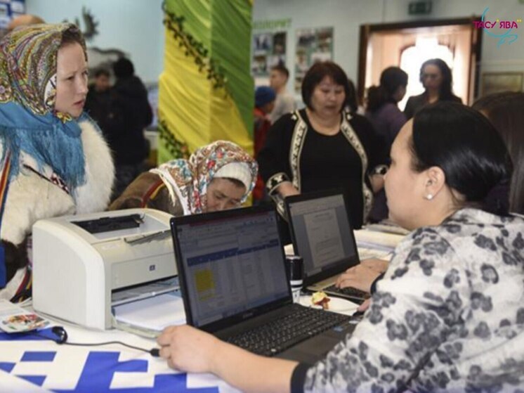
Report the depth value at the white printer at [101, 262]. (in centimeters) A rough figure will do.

233 centimeters

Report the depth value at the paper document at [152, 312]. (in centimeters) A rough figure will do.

244 centimeters

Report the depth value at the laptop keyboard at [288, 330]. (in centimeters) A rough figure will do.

232 centimeters

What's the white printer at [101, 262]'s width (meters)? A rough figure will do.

0.36 meters

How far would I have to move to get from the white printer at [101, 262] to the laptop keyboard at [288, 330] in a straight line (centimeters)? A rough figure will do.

48 centimeters

